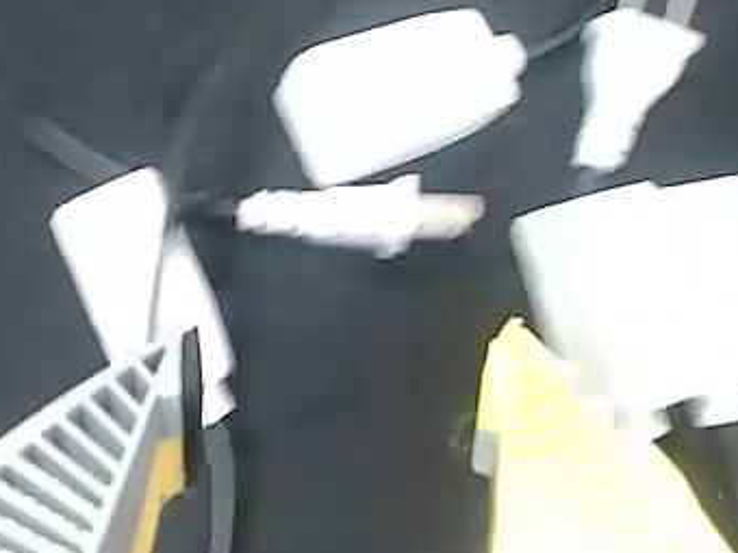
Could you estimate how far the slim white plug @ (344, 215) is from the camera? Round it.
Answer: 23 centimetres
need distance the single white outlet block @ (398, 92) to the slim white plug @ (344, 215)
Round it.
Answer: 3 centimetres
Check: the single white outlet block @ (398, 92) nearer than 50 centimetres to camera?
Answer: yes
